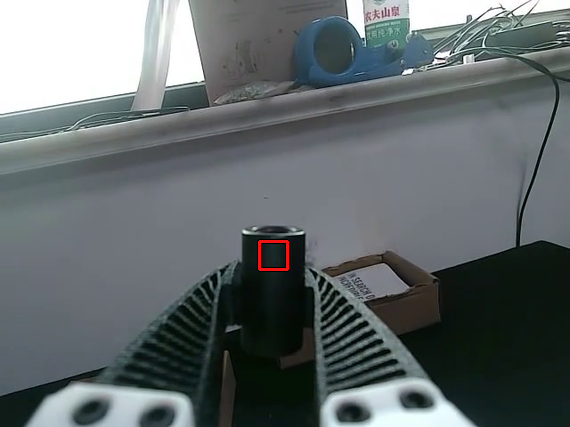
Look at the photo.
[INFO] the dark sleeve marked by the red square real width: 2.2 cm
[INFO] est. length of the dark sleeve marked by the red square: 4.1 cm
